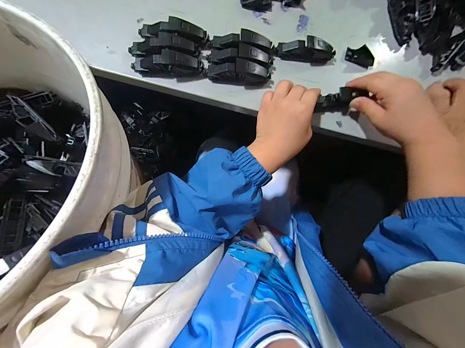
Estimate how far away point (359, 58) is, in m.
0.270
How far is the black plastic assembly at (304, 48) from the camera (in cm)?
26.0
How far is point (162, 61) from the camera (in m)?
0.223
